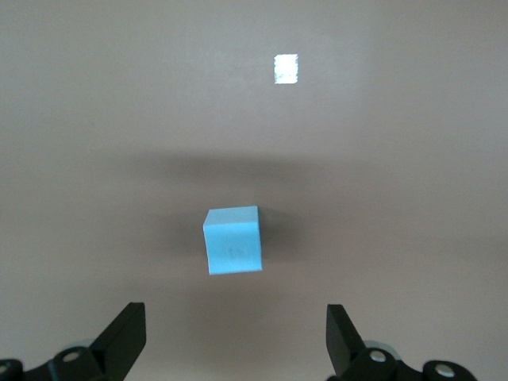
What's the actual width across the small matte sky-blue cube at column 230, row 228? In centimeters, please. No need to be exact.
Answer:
approximately 6 centimeters
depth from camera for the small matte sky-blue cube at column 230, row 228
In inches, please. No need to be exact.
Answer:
approximately 13 inches
